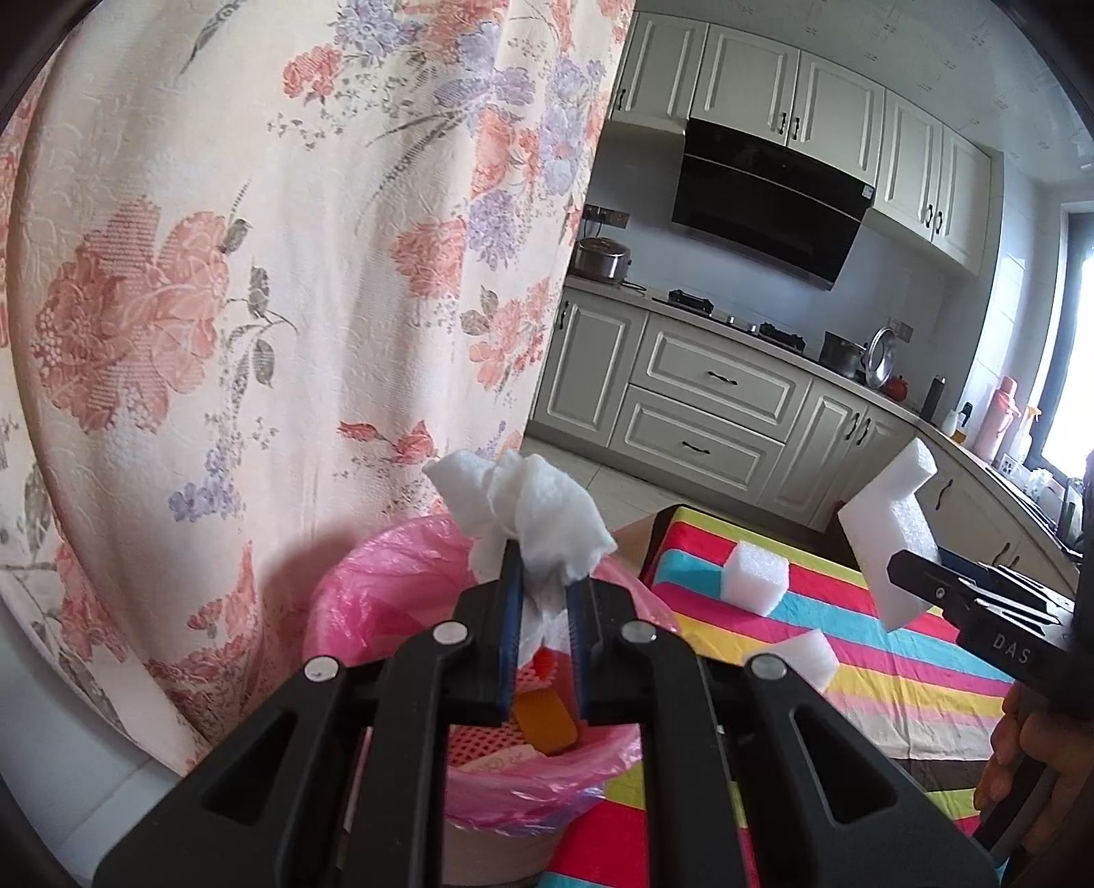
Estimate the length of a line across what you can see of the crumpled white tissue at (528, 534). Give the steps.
True size ≈ 4.2 cm
Endpoints: (469, 565), (594, 500)
Size in the image = √((594 − 469)² + (565 − 500)²) = 141 px
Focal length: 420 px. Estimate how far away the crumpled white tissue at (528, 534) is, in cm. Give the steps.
Distance = focal length × true size / size in the image = 420 × 4.2 / 141 = 12.5 cm
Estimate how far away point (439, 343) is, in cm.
31.8
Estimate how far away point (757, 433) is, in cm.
162.8
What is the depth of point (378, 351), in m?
0.290
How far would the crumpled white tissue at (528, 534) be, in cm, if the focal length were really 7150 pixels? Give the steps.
Distance = focal length × true size / size in the image = 7150 × 4.2 / 141 = 213.0 cm
